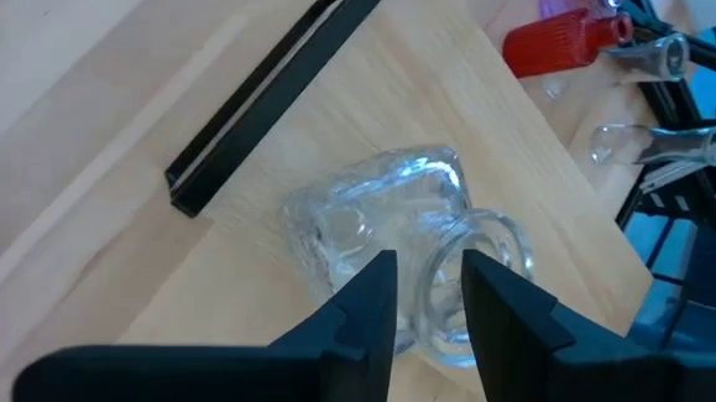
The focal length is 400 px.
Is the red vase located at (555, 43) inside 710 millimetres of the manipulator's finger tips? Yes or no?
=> yes
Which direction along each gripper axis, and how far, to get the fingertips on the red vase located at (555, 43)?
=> 159 millimetres right, 62 millimetres up and 342 millimetres forward
